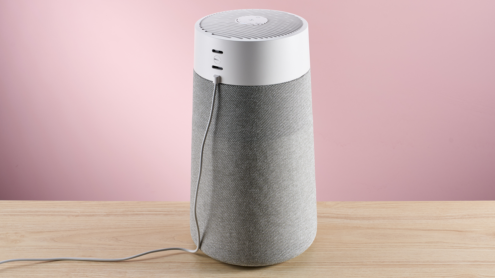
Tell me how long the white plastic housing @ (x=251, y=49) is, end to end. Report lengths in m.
Best guess, 0.23 m.
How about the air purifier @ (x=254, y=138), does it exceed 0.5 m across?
no
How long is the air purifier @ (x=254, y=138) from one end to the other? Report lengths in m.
Best guess, 0.52 m.
